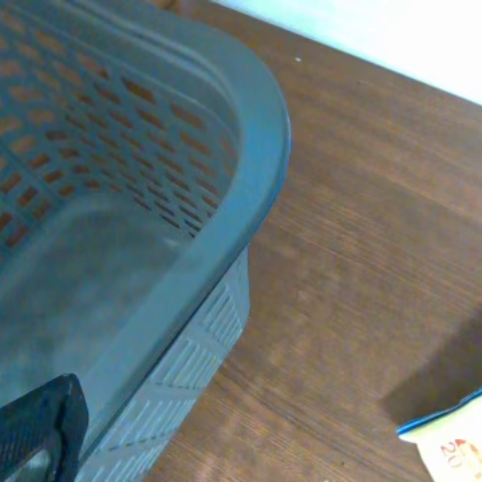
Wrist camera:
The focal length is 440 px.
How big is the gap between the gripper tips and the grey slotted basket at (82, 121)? 330 mm
